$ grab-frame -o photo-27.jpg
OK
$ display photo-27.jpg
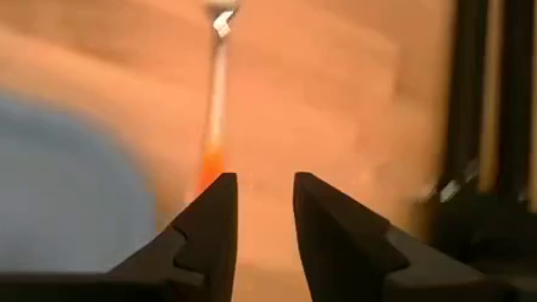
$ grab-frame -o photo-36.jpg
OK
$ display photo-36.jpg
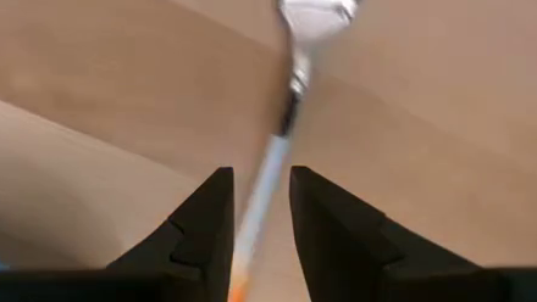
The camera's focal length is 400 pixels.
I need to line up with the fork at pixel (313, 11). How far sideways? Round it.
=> 1 centimeter right
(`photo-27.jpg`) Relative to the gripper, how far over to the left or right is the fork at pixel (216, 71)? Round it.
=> 2 centimeters left
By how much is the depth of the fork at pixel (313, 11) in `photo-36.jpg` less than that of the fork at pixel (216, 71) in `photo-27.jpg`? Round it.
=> 15 centimeters
